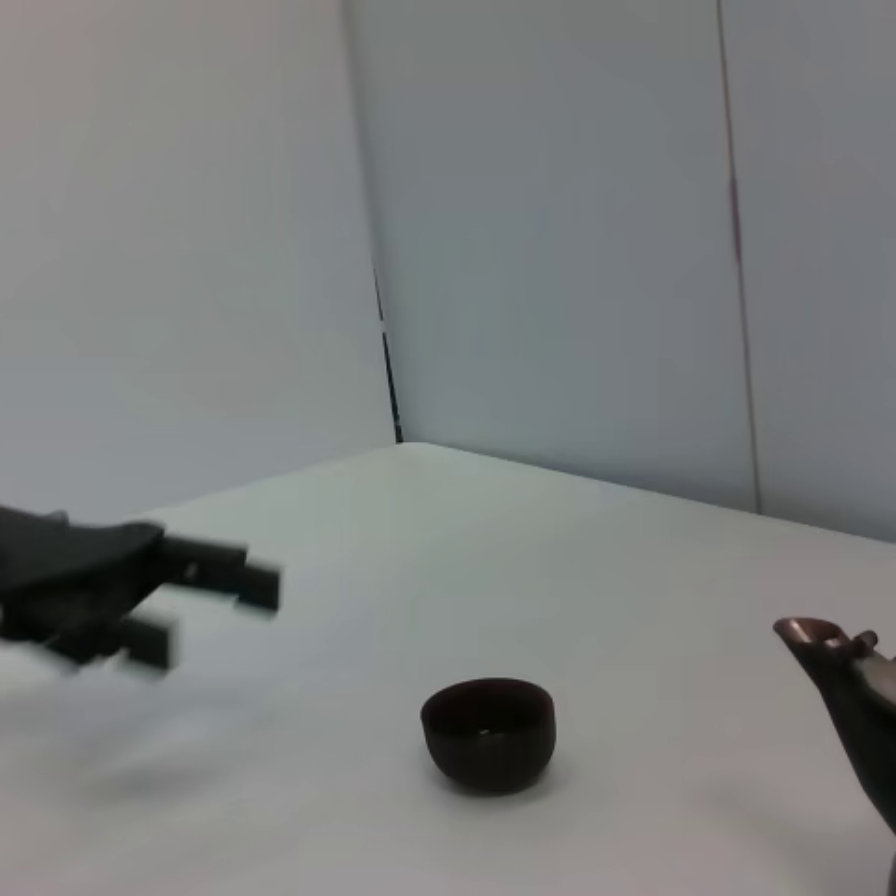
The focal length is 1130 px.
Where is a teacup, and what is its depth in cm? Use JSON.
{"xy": [490, 730], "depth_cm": 45.7}
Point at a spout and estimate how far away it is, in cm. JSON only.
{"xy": [831, 654], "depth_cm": 29.2}
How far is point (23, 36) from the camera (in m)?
0.837
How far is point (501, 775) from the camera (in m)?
0.426
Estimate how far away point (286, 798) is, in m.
0.454
